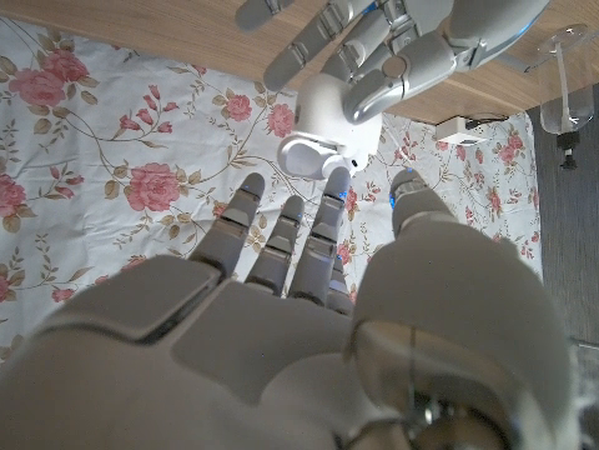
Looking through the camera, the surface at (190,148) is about 54cm away.
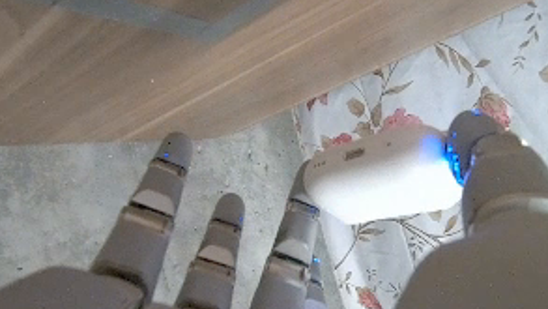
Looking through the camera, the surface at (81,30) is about 24cm away.
